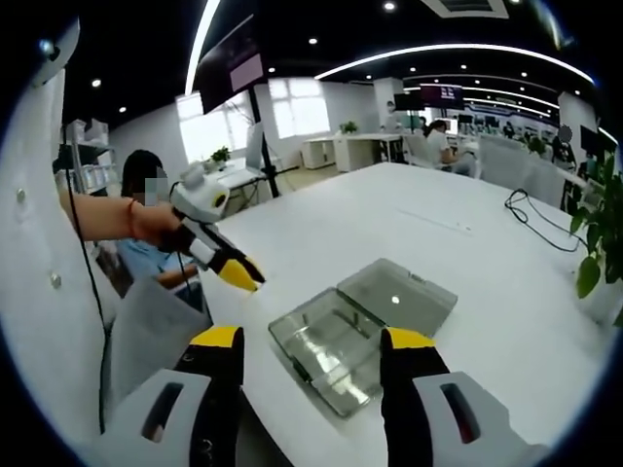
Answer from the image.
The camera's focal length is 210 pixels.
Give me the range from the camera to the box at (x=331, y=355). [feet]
0.8 feet
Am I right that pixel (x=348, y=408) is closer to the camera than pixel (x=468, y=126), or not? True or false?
true
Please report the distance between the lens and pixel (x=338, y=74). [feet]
14.9 feet
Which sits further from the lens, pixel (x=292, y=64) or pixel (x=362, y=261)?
pixel (x=292, y=64)
